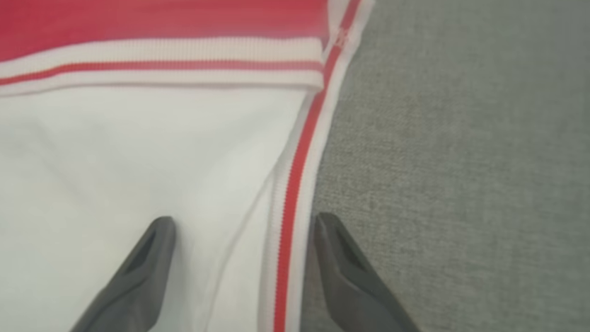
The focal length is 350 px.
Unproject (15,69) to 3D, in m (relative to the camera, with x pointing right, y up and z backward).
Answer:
(-0.095, 0.034, -0.108)

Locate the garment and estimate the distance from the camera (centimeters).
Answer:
[36, 173], 10.1 centimeters

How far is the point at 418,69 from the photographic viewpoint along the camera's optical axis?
12.5 cm

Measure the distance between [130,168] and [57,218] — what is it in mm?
28

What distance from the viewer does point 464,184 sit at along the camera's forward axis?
0.363ft

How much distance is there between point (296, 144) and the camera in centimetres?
11.1

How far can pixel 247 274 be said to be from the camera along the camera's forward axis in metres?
0.096

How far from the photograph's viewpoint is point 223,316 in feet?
0.302

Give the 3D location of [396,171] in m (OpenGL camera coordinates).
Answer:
(0.030, -0.002, -0.111)

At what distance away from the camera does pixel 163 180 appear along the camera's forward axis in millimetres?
104

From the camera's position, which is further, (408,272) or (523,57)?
(523,57)

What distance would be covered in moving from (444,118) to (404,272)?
5.0 cm

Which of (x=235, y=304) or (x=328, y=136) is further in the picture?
(x=328, y=136)

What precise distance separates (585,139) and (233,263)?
0.113m

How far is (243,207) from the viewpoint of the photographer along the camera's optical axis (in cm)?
10.1

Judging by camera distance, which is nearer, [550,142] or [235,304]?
[235,304]

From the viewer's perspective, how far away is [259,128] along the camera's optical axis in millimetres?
109

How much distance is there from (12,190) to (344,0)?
13.1 centimetres
